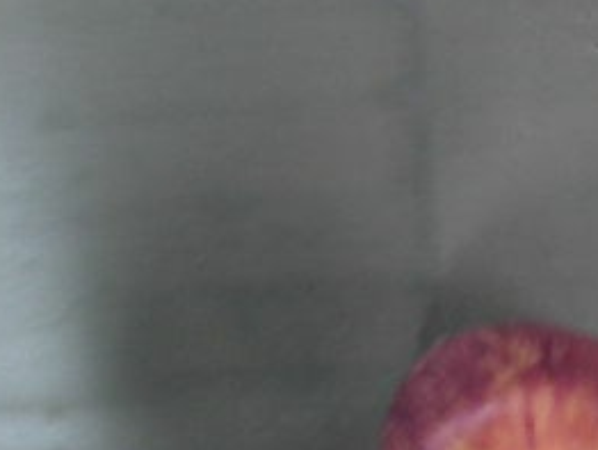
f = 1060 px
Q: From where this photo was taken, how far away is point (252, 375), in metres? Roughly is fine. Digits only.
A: 0.23
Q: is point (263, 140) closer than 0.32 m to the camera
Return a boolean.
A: true
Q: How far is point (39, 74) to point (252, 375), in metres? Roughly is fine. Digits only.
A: 0.08
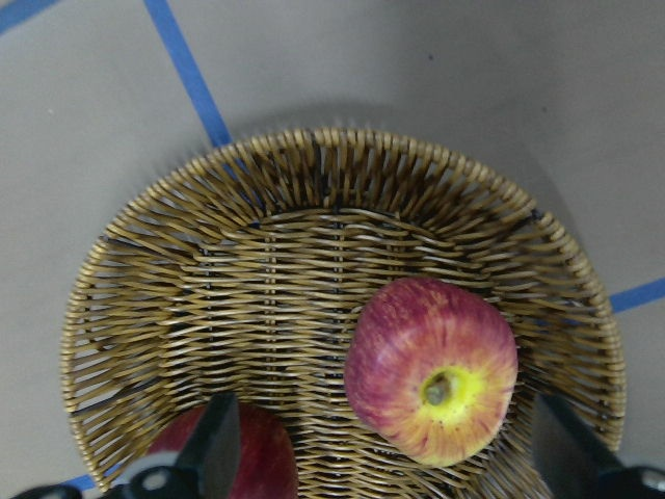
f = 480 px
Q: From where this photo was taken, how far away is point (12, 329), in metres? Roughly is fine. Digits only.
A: 0.26
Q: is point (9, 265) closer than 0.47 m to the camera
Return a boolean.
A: true
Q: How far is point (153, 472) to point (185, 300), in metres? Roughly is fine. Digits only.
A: 0.15
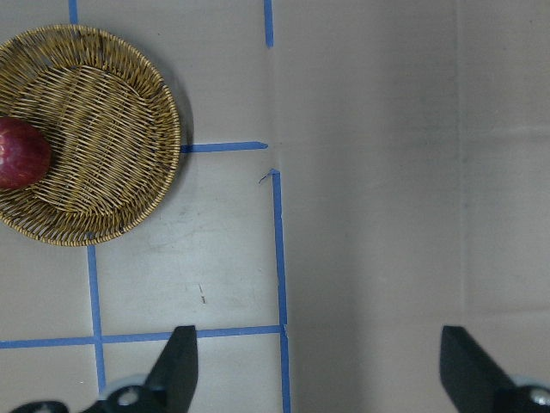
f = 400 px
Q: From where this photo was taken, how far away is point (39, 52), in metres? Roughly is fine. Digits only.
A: 0.47
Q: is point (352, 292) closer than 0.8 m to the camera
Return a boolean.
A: true
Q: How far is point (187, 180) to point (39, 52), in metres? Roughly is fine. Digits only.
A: 0.22
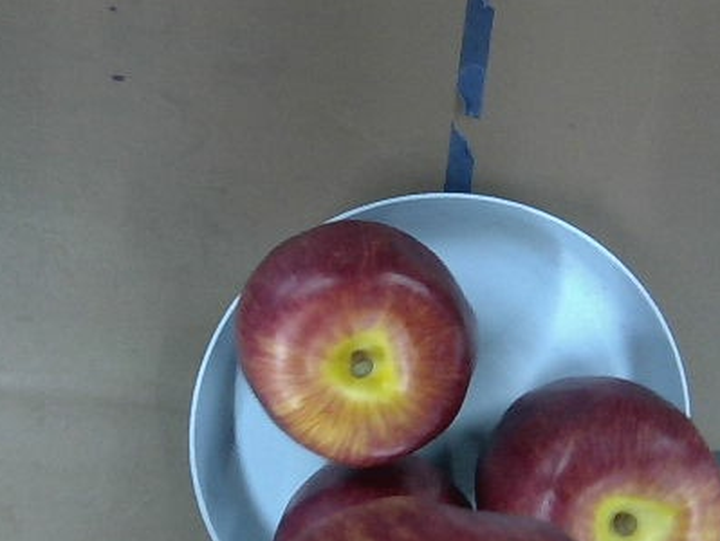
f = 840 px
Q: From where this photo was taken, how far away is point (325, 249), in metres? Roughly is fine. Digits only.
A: 0.26
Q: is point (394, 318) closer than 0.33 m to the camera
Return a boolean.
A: true
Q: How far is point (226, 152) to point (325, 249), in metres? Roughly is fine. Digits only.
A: 0.07
